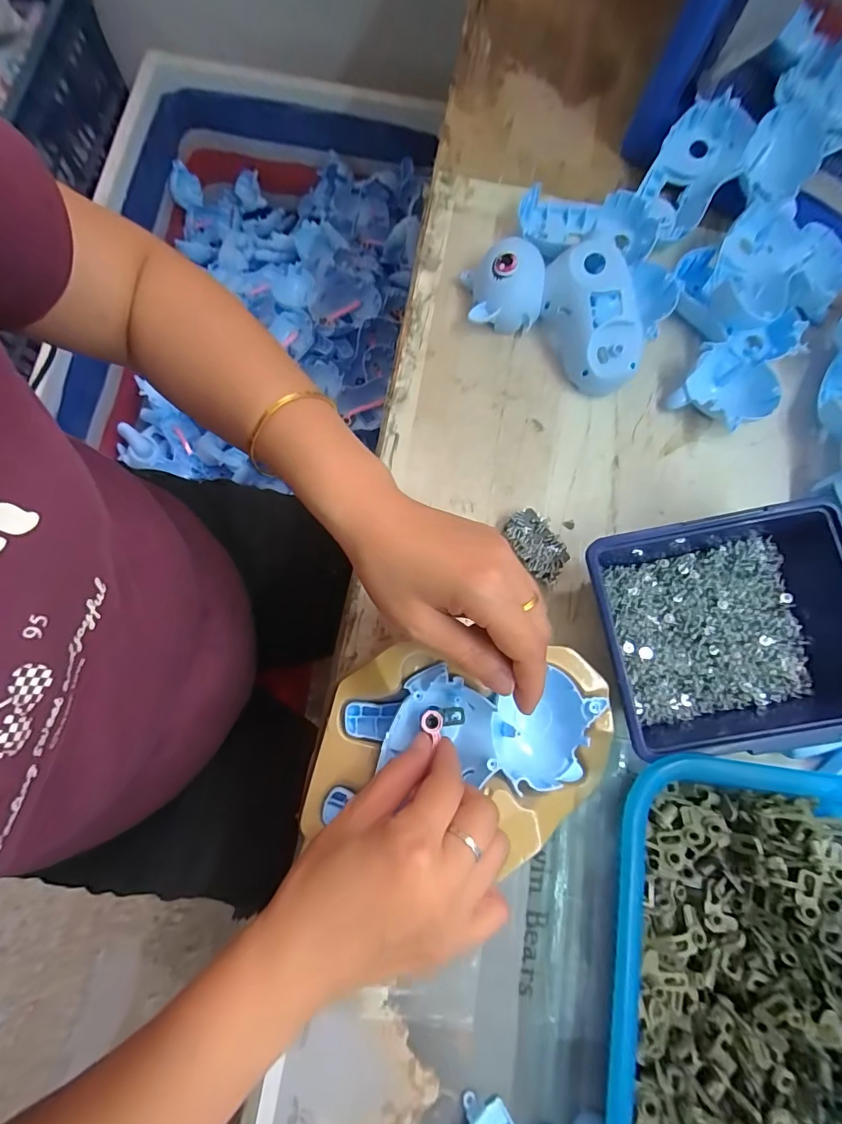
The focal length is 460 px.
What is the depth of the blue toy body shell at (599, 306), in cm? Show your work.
Edge pixels: (574, 245), (608, 394)
Actual size ≈ 12.4 cm
Size in pixels = √((608 − 574)² + (394 − 245)²) = 153 px
Depth = focal length × actual size / size in pixels = 460 × 12.4 / 153 = 37.3 cm
